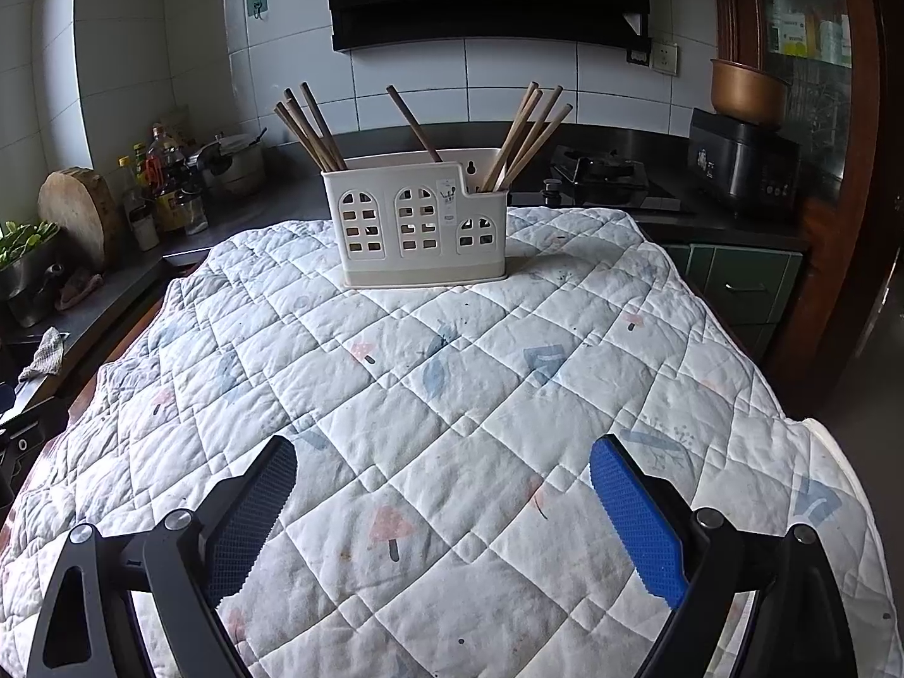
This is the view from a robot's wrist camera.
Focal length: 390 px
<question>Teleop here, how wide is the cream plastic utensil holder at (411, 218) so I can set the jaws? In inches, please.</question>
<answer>~7.3 inches</answer>
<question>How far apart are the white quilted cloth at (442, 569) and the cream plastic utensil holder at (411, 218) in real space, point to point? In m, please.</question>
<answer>~0.324 meters</answer>
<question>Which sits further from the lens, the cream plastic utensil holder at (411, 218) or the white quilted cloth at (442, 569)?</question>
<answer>the cream plastic utensil holder</answer>
